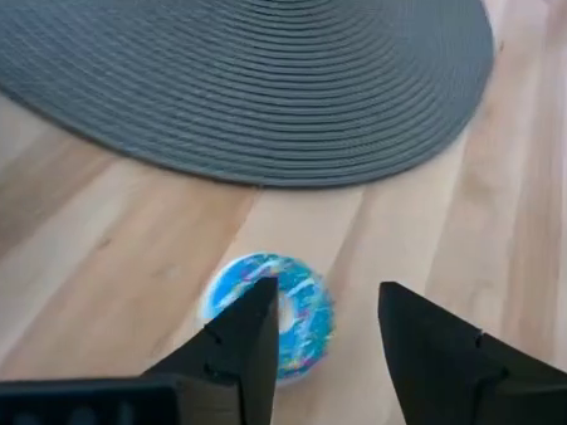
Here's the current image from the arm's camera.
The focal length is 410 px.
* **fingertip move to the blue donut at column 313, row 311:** 4 mm to the left, 24 mm down, 33 mm forward
